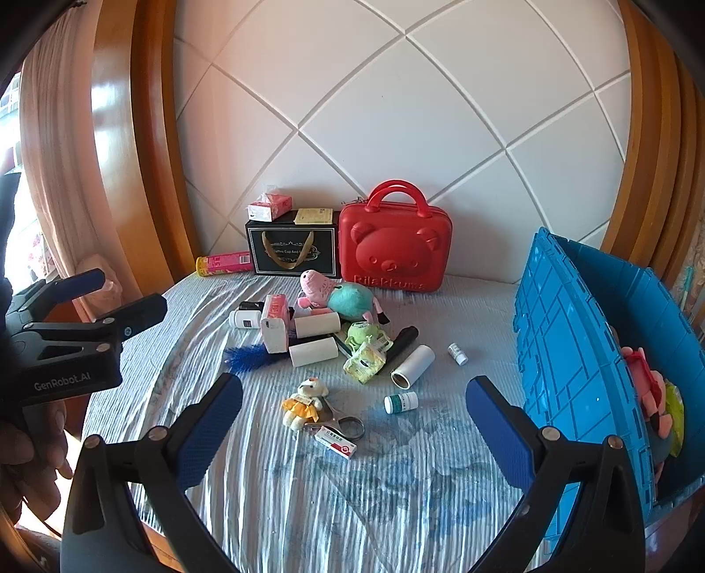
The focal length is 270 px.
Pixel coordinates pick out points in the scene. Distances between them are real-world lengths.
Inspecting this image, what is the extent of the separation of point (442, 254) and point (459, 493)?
21.93 inches

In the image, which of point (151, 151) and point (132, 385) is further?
point (151, 151)

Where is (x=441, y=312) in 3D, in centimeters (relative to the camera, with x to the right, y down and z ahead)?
(24.6, 3.7, 71.7)

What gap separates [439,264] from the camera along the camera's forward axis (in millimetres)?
692

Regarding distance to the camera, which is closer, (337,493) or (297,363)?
(337,493)

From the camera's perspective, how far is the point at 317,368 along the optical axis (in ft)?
1.889

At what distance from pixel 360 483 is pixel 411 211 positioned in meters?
0.614

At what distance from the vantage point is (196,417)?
0.076 m

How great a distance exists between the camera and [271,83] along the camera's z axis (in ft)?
1.915

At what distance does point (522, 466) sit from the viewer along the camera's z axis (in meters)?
0.061

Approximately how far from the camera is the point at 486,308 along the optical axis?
729mm

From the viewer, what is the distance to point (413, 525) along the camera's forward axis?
313mm

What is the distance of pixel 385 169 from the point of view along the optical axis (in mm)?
713

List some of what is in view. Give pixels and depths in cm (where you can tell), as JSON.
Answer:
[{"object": "red-and-white medicine carton", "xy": [336, 448], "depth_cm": 41.8}, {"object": "pink tissue pack", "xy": [269, 206], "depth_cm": 70.4}, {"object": "pink plush toy", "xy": [647, 388]}, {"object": "yellow skirt", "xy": [303, 403], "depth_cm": 47.4}, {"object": "white padded headboard", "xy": [396, 110], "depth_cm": 60.0}, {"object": "small green-capped bottle", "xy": [399, 402], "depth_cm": 47.5}]

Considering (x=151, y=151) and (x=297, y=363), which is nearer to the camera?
(x=297, y=363)

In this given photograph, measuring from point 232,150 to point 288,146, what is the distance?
205 mm

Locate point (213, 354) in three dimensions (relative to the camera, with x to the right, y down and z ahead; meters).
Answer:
(-0.337, 0.135, 0.591)

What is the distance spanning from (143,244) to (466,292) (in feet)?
3.983
